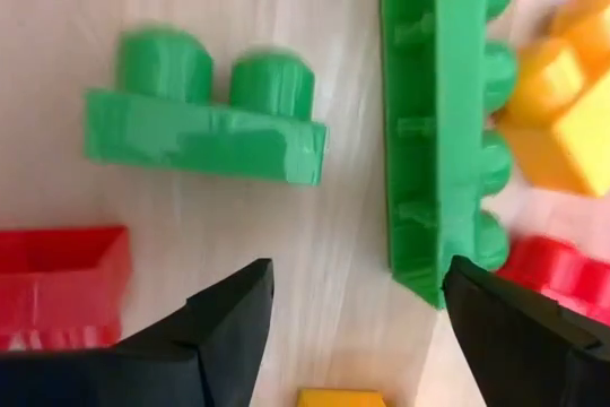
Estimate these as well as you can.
Give the fingertip-relative position of the yellow block at 597,105, gripper frame. Report lengths in m. A rough figure will do.

Right by 0.09m, then up by 0.04m, then forward by 0.04m.

Identify whether the red block at 44,276 is left or right of the gripper in the image.

Left.

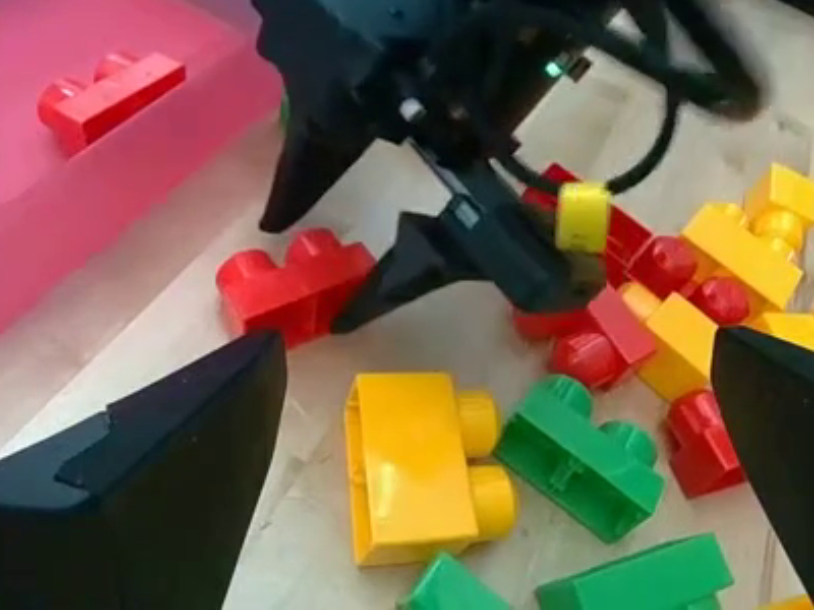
Give the fingertip-relative position of the yellow block at 434,505, gripper frame. Report lengths in m. A rough figure will do.

Left by 0.01m, then down by 0.11m, then forward by 0.09m.

Identify whether the red block at 705,466 is left or right of the gripper in the image.

Right.

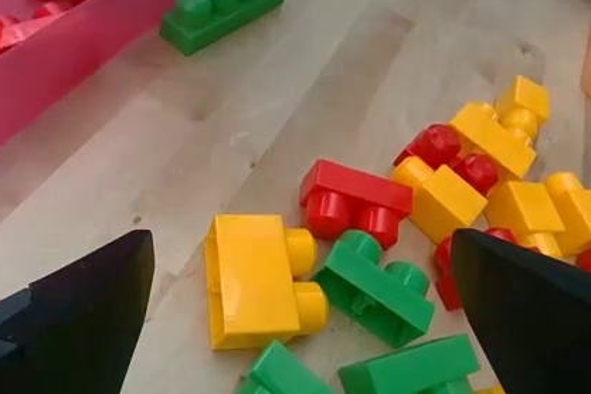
Give the fingertip-relative position of the yellow block at 267,308, gripper frame. Report lengths in m. A rough figure will do.

Left by 0.00m, then down by 0.08m, then forward by 0.10m.

Identify whether the red block at 352,199 is left or right of the gripper in the image.

Right.

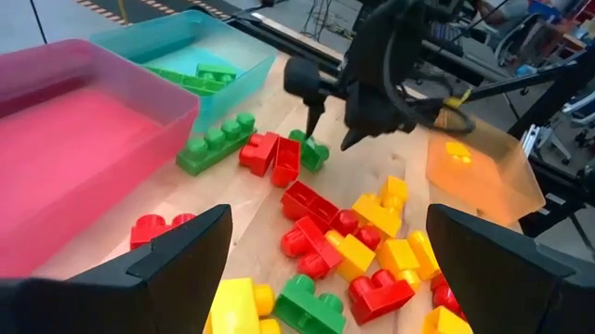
Give the fingertip-relative position of the yellow block at 358,255, gripper frame. Report lengths in m. A rough figure will do.

Right by 0.05m, then down by 0.15m, then forward by 0.18m.

Identify whether the small green block at 205,151 is left or right of the gripper in the image.

Left.

